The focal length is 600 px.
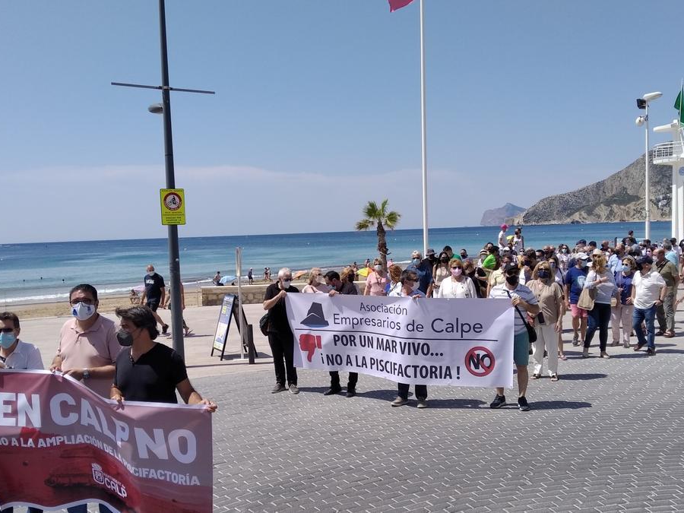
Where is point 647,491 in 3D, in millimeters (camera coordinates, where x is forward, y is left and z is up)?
(5123, -2566, -1972)

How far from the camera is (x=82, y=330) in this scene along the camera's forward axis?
4.96 m

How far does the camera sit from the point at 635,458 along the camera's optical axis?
5.88 metres

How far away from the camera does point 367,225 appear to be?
30660mm

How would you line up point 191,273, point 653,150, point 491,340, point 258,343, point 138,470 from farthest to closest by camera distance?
point 191,273, point 653,150, point 258,343, point 491,340, point 138,470

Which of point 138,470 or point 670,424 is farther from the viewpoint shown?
point 670,424

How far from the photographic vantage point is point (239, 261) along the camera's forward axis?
38.6 feet

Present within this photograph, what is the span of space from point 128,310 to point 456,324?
16.2 ft

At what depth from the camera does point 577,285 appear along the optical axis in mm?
11639

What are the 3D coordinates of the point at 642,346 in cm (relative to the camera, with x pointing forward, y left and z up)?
(1163, -572, -173)

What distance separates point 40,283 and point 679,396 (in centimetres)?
6157

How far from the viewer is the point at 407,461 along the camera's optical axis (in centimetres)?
601

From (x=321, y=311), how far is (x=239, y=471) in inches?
134

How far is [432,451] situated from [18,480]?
385 centimetres

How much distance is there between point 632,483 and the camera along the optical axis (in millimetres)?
5282

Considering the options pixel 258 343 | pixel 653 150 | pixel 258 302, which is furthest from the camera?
pixel 653 150

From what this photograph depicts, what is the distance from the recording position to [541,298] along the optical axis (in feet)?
31.2

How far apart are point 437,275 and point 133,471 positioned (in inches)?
410

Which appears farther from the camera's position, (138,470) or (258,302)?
(258,302)

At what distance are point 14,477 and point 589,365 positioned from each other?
357 inches

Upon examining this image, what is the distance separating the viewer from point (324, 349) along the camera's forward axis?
8903 mm

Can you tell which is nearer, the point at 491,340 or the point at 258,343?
the point at 491,340

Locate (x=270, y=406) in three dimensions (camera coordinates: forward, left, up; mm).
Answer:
(8410, 995, -2093)
